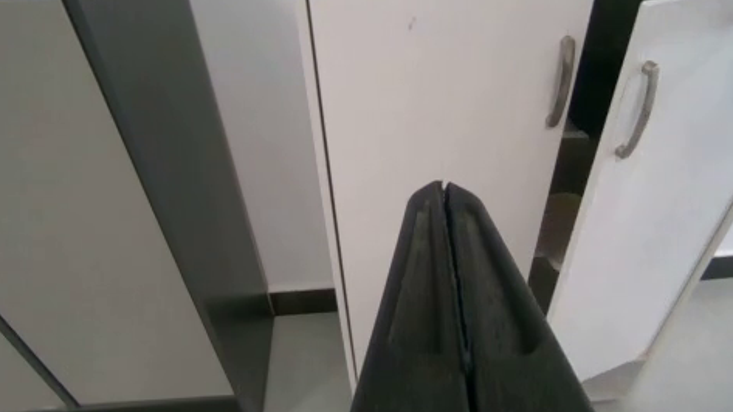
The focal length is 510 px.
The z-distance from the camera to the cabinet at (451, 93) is 0.470 m.
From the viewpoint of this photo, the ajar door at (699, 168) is 0.526 m away.
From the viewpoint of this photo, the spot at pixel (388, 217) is 0.565 m away.
